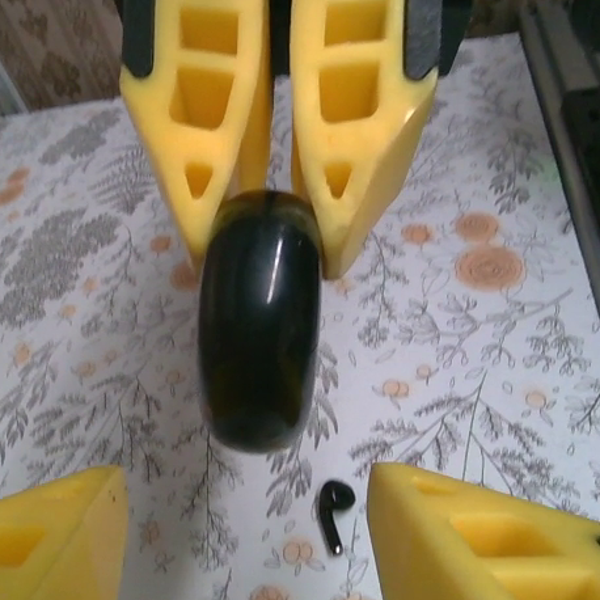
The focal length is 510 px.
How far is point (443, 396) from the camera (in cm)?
26.6
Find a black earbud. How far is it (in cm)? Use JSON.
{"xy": [334, 495], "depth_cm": 24.2}
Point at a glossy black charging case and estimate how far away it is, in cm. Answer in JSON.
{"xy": [260, 332], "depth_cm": 7.9}
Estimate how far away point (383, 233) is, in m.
0.36
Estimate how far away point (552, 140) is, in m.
0.39
